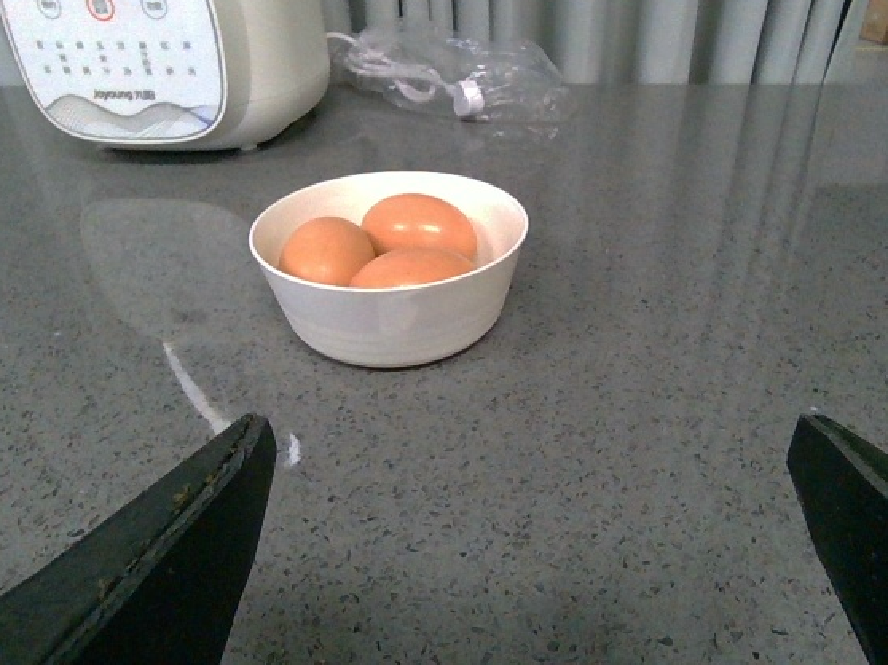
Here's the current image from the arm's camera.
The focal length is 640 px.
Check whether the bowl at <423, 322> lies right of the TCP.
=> no
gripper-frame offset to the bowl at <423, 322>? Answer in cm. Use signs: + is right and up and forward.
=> -2.5, -6.0, 12.3
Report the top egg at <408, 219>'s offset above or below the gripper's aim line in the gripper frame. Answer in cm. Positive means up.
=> -4.9
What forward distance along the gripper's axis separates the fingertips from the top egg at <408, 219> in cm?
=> 19.4
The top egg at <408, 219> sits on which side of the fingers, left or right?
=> left
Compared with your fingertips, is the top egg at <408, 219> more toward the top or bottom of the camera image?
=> top
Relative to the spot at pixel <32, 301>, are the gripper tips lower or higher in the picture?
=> lower
